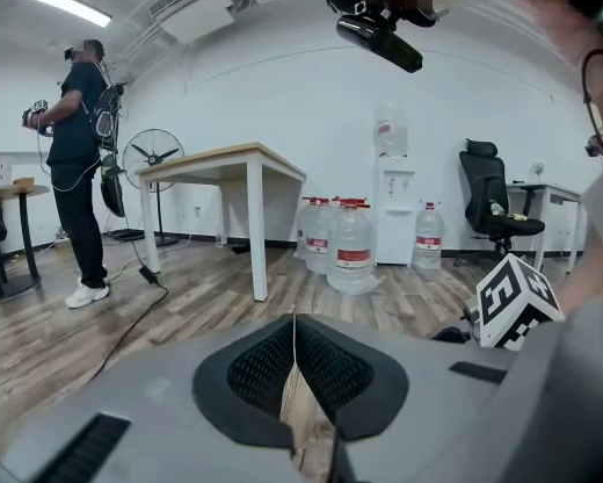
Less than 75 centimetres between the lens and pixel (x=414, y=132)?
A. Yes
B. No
B

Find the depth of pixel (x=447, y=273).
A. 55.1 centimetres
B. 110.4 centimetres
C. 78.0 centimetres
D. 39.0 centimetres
B

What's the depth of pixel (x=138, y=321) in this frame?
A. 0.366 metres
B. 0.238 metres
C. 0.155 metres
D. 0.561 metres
D

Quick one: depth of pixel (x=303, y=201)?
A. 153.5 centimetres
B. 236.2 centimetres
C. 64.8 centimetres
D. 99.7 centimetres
A

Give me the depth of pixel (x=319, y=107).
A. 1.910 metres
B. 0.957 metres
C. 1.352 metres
C

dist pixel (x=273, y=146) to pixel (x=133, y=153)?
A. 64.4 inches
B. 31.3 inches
A

